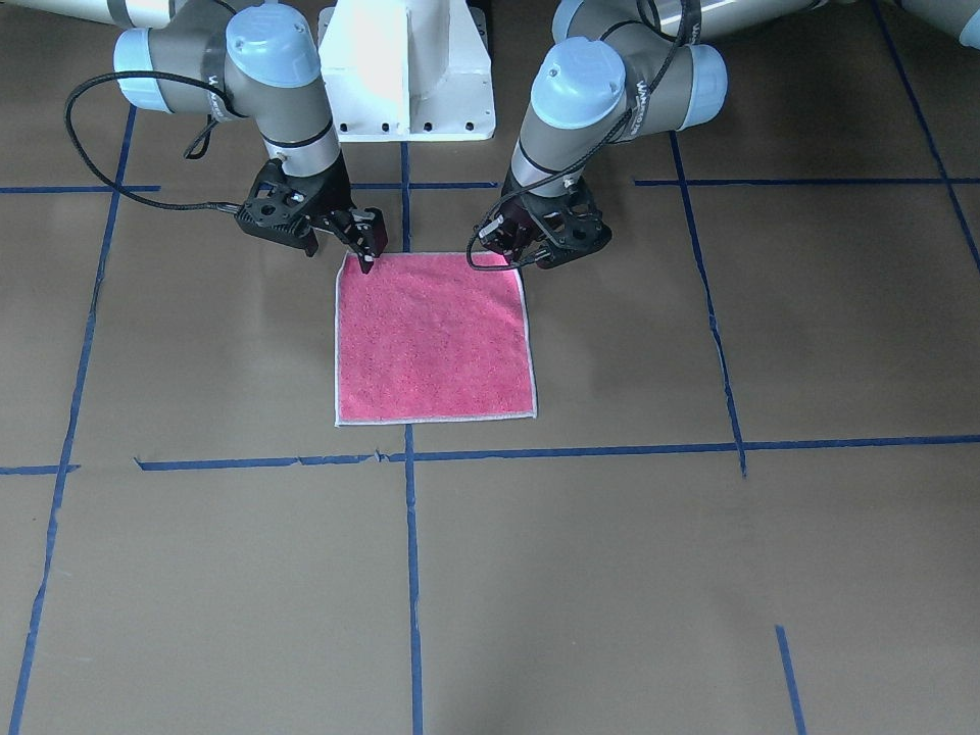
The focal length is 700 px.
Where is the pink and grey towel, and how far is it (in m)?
(420, 337), 0.896 m
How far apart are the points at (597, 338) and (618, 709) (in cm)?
43.5
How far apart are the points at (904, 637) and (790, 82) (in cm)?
82.8
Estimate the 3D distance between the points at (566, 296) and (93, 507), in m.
0.624
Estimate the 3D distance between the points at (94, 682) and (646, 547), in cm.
60.4
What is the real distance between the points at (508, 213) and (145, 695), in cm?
63.9
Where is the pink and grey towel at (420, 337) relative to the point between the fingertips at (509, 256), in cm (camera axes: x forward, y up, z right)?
-3.4, -10.8, -11.7
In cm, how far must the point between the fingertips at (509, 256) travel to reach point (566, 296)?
9.1
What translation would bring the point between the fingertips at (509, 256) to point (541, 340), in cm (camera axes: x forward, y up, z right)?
-2.2, -11.2, 3.9
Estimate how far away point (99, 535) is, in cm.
78.1
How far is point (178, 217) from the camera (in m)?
0.961
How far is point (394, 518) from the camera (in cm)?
80.7
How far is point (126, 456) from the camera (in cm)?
81.7
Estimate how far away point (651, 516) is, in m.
0.816
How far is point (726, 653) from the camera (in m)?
0.757
